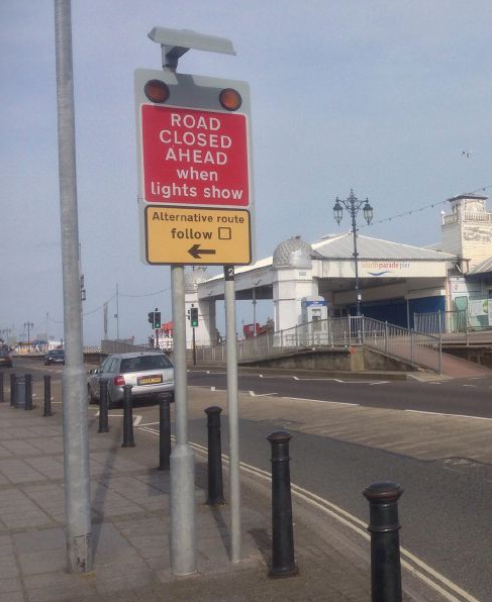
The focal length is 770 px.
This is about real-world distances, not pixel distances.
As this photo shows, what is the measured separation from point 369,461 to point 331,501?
2.25m

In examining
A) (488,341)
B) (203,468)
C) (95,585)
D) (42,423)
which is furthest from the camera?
(488,341)

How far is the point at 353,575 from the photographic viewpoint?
5.27 meters

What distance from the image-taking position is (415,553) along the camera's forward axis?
6.08 metres

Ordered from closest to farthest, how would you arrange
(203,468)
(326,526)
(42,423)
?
(326,526), (203,468), (42,423)

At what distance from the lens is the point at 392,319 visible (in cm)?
4878

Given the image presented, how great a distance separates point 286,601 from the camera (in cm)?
479

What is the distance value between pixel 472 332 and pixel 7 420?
65.0 ft

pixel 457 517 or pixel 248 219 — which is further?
pixel 457 517

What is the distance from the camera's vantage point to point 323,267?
40.5 m

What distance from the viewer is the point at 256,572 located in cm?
536

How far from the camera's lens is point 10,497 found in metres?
8.28

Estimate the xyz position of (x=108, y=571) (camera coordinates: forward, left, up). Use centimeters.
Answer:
(550, 98, -192)

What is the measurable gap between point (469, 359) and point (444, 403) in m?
13.1

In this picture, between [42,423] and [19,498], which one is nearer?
[19,498]

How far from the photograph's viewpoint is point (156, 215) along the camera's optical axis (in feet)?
17.8

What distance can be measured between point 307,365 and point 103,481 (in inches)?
1050

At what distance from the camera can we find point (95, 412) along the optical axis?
1961 centimetres

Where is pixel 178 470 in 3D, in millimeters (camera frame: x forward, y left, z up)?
(5285, 462, -1156)

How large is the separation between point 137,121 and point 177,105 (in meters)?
0.33

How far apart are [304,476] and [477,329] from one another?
930 inches

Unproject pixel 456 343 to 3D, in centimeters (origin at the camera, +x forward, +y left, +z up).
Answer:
(3004, -816, -167)

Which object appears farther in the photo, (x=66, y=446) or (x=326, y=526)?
(x=326, y=526)
